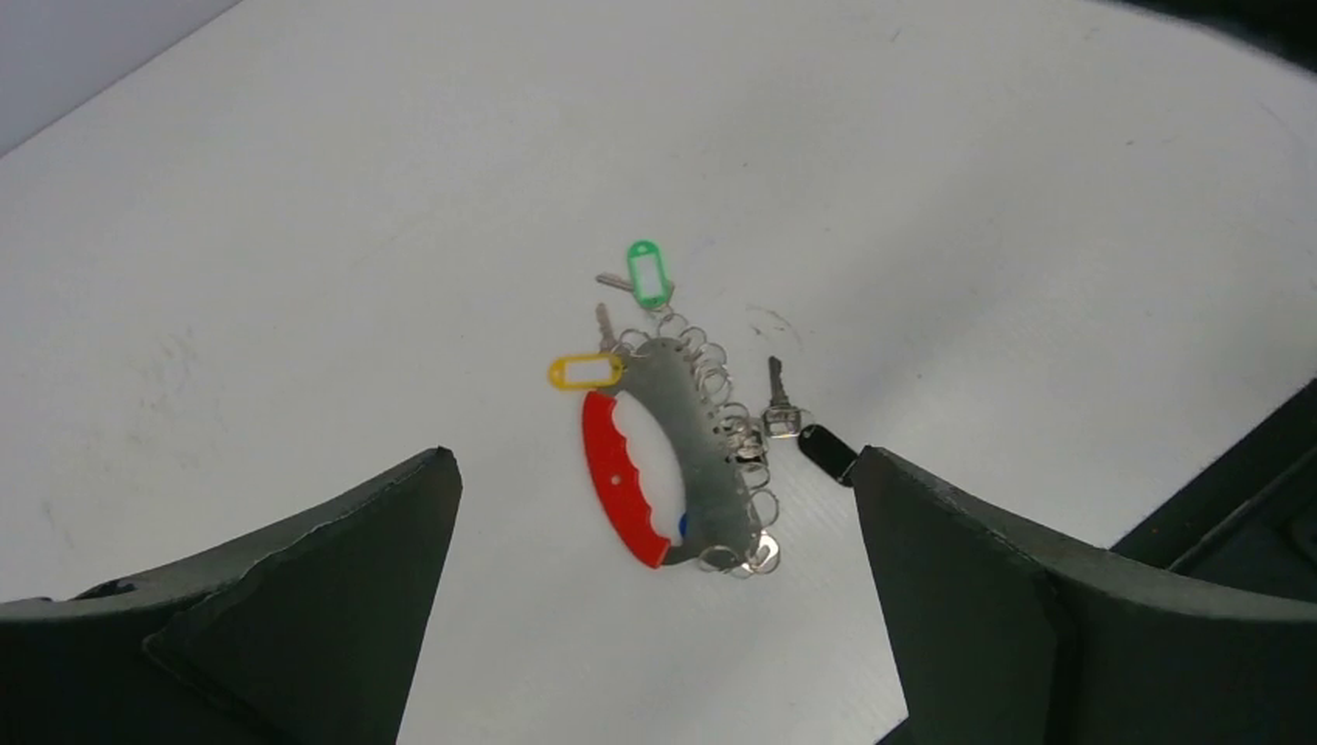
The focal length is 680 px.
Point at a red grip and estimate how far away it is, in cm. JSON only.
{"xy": [615, 474], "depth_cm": 42.4}
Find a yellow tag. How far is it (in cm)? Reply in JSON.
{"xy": [578, 371], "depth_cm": 44.3}
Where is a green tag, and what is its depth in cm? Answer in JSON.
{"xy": [651, 287], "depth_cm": 45.1}
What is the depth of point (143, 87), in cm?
53.0
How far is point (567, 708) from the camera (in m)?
0.397
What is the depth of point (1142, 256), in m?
0.432
